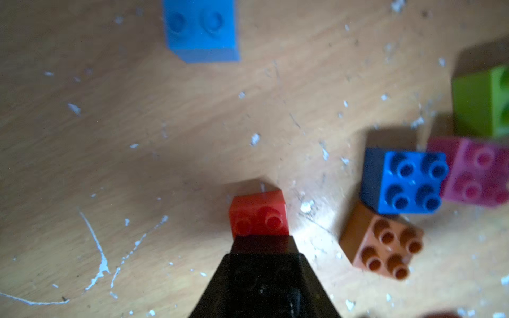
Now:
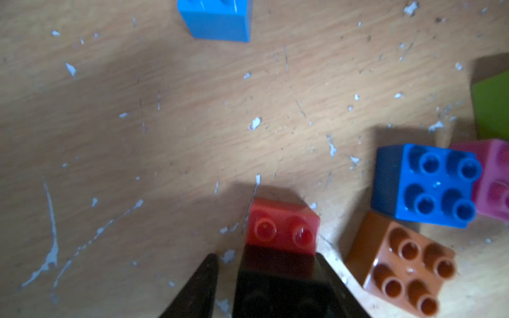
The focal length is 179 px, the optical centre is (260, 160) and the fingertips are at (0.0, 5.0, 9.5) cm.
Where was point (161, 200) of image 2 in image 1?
[182, 213]
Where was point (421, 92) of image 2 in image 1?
[405, 92]
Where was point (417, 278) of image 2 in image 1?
[395, 253]
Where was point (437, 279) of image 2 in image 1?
[408, 254]
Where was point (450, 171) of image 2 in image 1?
[423, 172]
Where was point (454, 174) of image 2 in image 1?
[426, 175]
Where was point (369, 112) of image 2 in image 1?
[357, 117]
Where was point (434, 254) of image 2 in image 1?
[407, 236]
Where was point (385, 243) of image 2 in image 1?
[369, 231]
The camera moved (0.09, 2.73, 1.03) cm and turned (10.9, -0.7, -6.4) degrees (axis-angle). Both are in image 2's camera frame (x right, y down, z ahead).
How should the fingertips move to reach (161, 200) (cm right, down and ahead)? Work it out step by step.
Same point in image 1: (182, 213)
Lens distortion: small
Corrected for the turn = (182, 213) rotated by (-10.9, 0.7, 6.4) degrees = (171, 242)
Parallax in y = 242 - 200 = 42 px
Pixels from centre = 242 - 160 = 82 px
Depth = (focal length * move down - pixels from centre * move ahead) / parallax = (179 * 2.73 - 82 * 1.03) / 42 = (488.67 - 84.46) / 42 = 404.21 / 42 = 9.6 cm
Right of the camera ≈ -5.4 cm
Down from the camera ≈ 2.0 cm
Offset = (right, down, depth) - fingertips = (-5.4, 2.0, 9.6) - (0.0, 5.0, 9.5) = (-5.4, -3.0, 0.1) cm
Between the fingers? no
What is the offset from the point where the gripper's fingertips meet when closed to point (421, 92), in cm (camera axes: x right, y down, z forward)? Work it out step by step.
Same point in image 1: (405, 92)
Lens distortion: small
Corrected for the turn = (405, 92) rotated by (-10.9, 0.7, 6.4) degrees = (407, 144)
Parallax in y = 144 - 92 = 52 px
Pixels from centre = 144 - 160 = -16 px
Depth = (focal length * move down - pixels from centre * move ahead) / parallax = (179 * 2.73 - (-16) * 1.03) / 52 = (488.67 - (-16.48)) / 52 = 505.15 / 52 = 9.7 cm
Right of the camera ≈ 8.8 cm
Down from the camera ≈ -3.5 cm
Offset = (right, down, depth) - fingertips = (8.8, -3.5, 9.7) - (0.0, 5.0, 9.5) = (8.8, -8.5, 0.2) cm
Between the fingers? no
